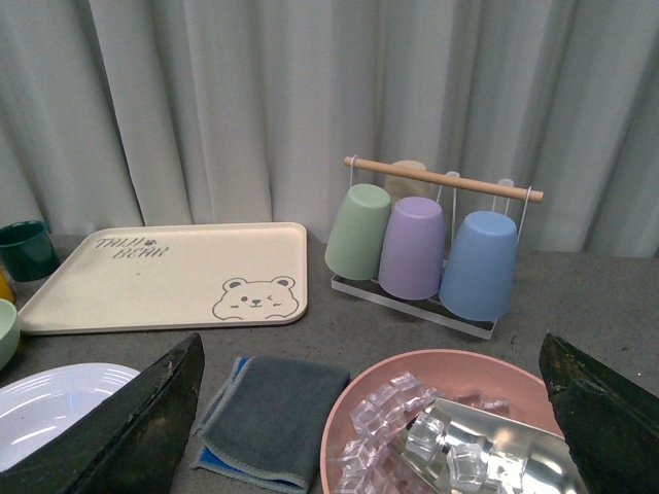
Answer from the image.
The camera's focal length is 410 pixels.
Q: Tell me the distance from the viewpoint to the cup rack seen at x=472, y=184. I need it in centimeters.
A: 51.4 cm
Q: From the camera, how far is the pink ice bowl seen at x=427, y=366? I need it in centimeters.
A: 36.3 cm
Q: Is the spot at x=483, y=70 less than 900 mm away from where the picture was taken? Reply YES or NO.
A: YES
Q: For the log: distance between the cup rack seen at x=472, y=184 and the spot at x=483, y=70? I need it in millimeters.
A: 213 mm
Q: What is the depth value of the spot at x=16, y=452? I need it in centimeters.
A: 38.4 cm
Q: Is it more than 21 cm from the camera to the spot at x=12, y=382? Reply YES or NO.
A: YES
